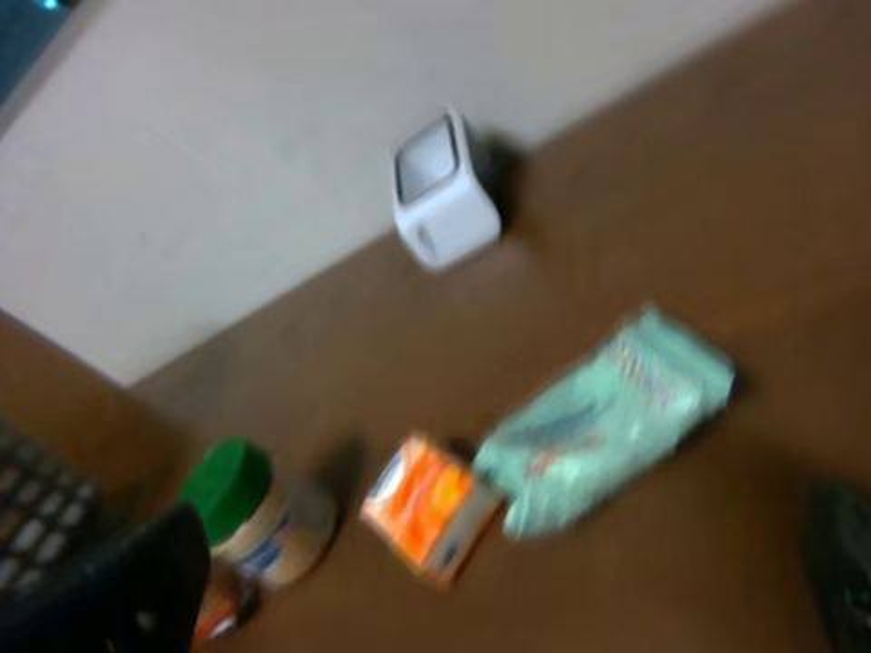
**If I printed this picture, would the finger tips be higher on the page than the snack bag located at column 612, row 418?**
No.

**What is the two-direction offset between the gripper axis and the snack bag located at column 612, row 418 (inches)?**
2.2 to the right, 3.2 down

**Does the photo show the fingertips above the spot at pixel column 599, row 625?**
Yes.

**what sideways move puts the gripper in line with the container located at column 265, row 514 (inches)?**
5.3 to the left

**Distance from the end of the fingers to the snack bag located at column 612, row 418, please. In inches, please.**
7.3

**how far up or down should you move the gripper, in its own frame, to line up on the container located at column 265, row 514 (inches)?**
7.1 down

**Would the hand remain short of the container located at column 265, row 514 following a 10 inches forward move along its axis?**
No.

